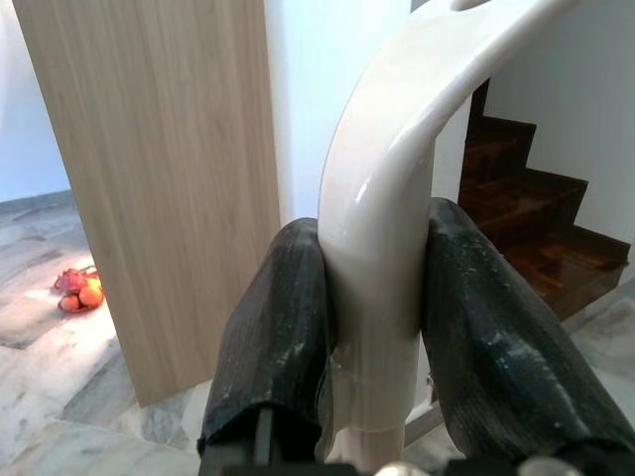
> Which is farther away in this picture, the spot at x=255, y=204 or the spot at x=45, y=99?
spot at x=255, y=204
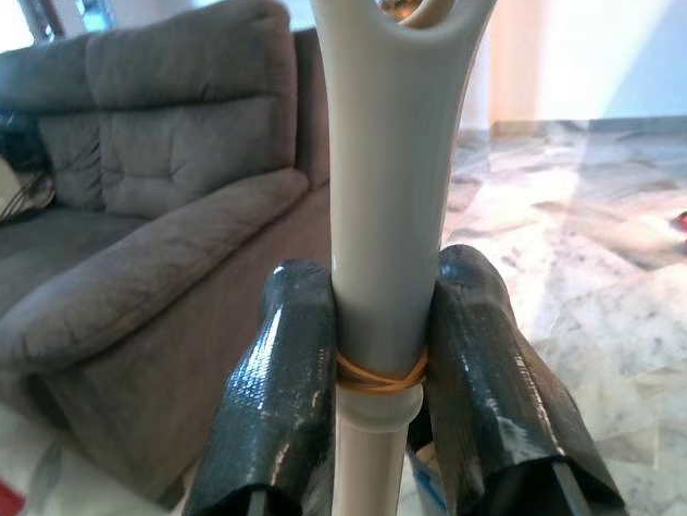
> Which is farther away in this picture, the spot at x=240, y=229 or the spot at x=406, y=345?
spot at x=240, y=229
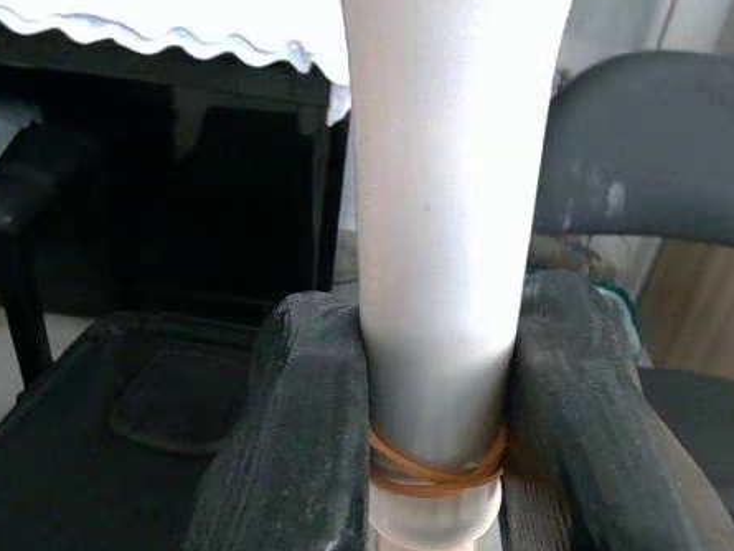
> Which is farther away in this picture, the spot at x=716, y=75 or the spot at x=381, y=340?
spot at x=716, y=75
